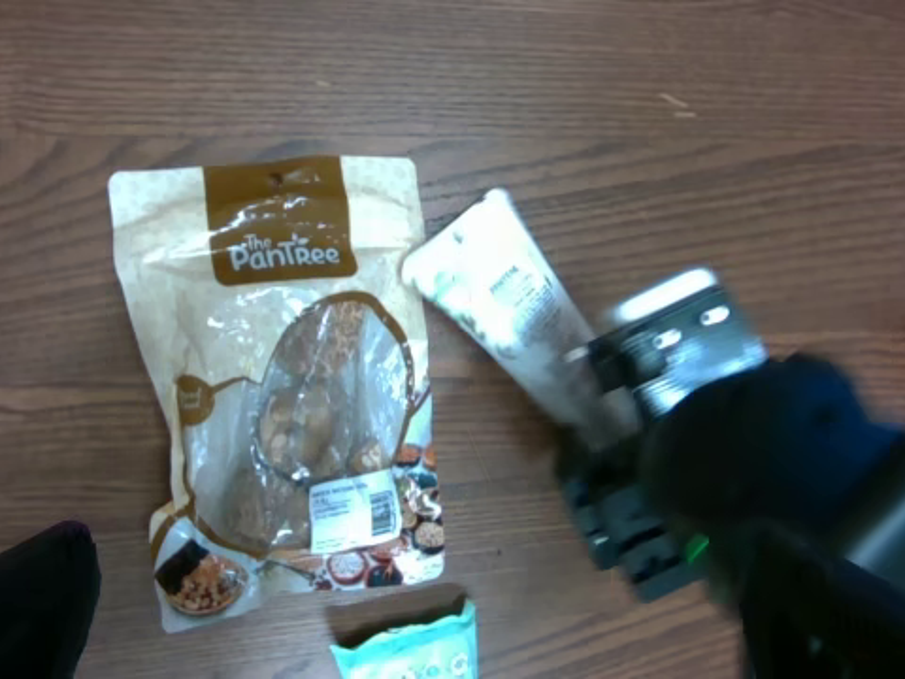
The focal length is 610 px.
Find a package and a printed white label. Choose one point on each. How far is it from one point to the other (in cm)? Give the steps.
Package: at (263, 248), depth ≈ 29.5 cm
Printed white label: at (355, 502), depth ≈ 31.5 cm
Offset in the image plane ≈ 13.5 cm
Depth offset = 31.5 - 29.5 = 2.0 cm
Total distance = √(offset in the image plane² + depth offset²) = √(13.5² + 2.0²) = 13.6 cm
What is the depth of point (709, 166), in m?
0.375
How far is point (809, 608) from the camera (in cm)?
7.4
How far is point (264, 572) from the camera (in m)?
0.305
